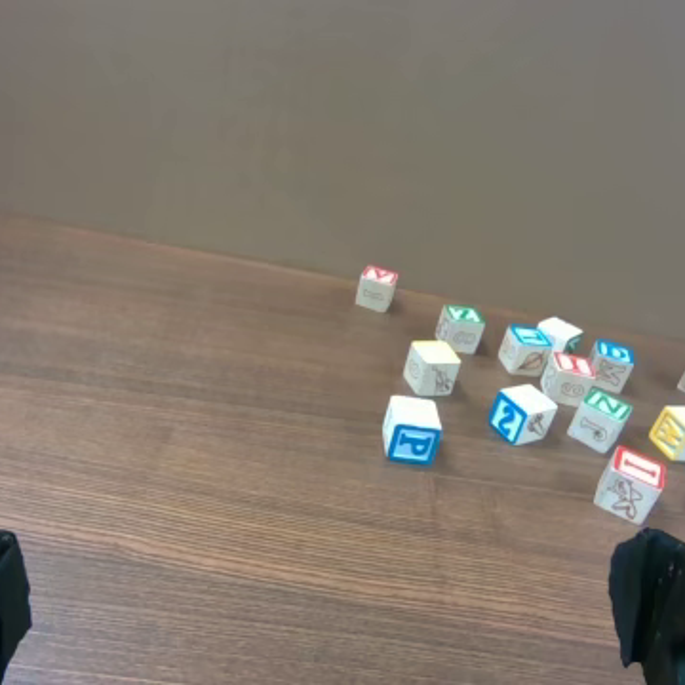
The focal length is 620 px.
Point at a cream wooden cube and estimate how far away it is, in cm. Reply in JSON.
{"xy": [432, 362], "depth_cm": 45.2}
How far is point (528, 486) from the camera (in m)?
0.393
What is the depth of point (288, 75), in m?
0.545
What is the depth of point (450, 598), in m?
0.306
